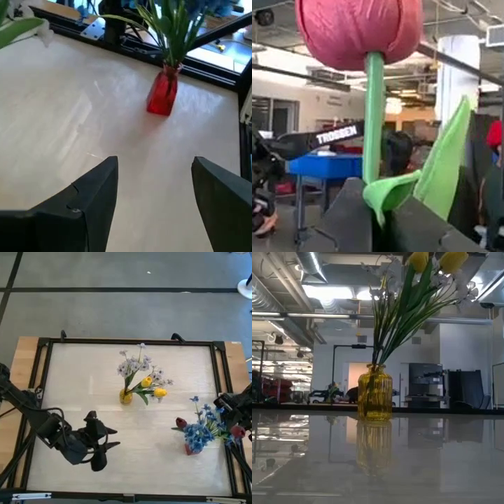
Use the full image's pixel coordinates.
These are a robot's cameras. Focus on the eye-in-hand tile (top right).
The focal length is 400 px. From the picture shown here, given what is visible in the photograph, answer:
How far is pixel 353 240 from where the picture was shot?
7.0 cm

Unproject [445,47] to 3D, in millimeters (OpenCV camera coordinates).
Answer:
(782, -935, 4902)

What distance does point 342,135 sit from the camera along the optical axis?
2.864ft

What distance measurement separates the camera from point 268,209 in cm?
80.6

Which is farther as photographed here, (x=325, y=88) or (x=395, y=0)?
(x=325, y=88)

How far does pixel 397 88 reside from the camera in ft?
16.351

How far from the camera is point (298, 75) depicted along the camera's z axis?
545.2 centimetres

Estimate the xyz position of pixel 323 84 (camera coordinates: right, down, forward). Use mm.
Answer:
(-760, -578, 5473)

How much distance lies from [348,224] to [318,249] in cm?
1.2

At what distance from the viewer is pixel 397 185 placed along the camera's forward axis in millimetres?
91

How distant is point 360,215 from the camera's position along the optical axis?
0.081m

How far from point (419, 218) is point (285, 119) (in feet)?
17.962

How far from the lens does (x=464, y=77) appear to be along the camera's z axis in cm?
496.5

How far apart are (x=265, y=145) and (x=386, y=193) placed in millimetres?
761

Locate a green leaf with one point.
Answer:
[448, 160]

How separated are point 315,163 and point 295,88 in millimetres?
2182

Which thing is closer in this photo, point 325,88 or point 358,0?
point 358,0
